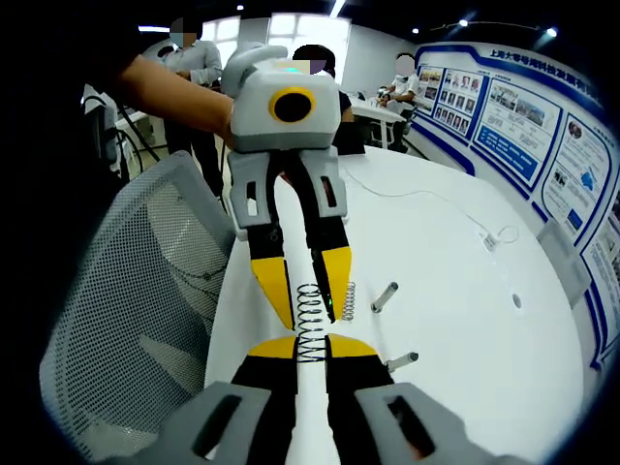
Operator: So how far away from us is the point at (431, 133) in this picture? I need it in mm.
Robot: About 2863mm.
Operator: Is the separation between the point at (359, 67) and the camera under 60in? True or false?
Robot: false
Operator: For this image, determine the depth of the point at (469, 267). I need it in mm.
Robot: Depth: 335mm.
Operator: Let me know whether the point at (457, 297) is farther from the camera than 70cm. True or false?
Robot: false
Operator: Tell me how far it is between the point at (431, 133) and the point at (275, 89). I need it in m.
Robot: Just about 3.960m.
